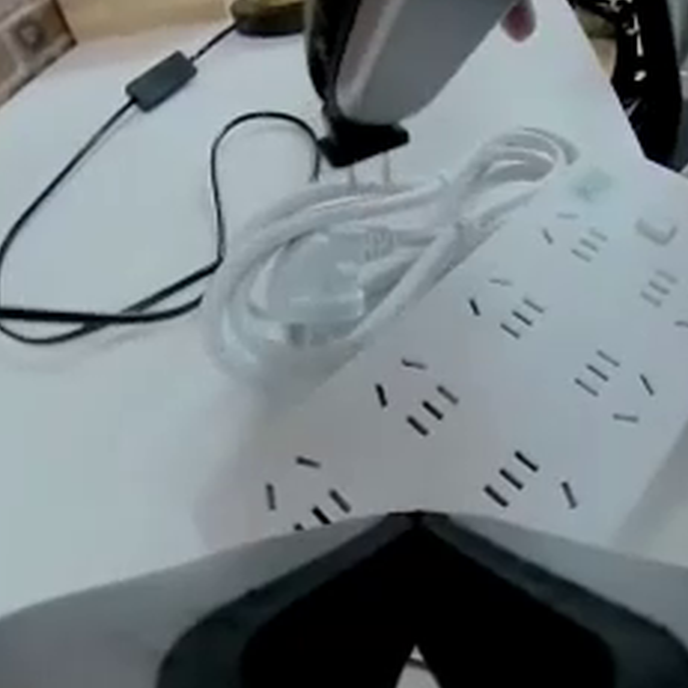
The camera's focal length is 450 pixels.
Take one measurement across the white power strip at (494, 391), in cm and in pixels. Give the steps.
Physical size ≈ 9.7 cm
Edges: (417, 301), (616, 531)
Size in the image = √((616 - 417)² + (531 - 301)²) = 304 px
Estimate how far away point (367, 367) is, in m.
0.138
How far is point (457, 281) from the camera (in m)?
0.153
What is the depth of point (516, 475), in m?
0.125
